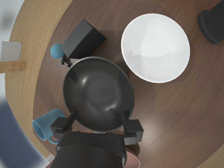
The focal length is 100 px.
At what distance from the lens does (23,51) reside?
1.531 meters

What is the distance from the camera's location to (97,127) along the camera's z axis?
200 millimetres

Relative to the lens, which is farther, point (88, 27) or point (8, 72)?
point (8, 72)

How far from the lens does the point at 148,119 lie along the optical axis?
208 millimetres

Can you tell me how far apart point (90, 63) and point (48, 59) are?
184mm

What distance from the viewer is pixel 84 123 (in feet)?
0.664

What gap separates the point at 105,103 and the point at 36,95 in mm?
317

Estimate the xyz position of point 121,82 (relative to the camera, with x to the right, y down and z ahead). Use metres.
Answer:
(0.020, -0.003, 0.192)

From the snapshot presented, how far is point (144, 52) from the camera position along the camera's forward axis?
18.1 centimetres

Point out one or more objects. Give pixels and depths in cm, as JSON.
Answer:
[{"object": "bowl", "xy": [98, 94], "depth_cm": 22.6}, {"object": "bolt", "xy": [64, 62], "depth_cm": 22.8}, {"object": "mug", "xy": [46, 123], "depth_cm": 20.6}, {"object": "box", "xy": [82, 41], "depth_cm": 14.8}, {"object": "ball", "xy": [57, 51], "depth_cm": 20.2}]

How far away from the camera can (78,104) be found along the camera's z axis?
0.224m

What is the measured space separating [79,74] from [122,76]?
99 mm

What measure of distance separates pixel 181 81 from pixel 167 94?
0.140 feet

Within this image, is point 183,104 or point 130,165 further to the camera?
point 130,165

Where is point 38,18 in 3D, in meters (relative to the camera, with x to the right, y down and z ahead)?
(-1.524, -1.356, 1.239)

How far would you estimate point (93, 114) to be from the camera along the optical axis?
22.6 centimetres

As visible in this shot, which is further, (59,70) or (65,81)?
(59,70)

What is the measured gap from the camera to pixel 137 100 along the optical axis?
8.16 inches
